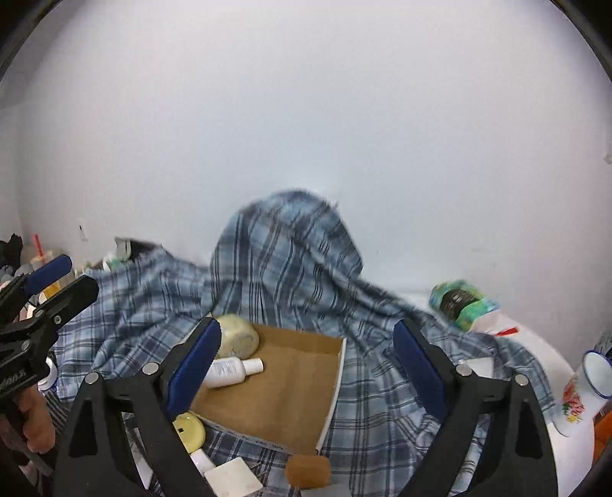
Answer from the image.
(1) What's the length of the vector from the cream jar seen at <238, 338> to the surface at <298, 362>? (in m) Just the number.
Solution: 0.100
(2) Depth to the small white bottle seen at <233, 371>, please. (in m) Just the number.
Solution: 0.278
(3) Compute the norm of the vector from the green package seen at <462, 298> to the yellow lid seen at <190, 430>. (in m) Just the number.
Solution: 0.491
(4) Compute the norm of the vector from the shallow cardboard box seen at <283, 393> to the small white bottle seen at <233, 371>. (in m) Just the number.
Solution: 0.075
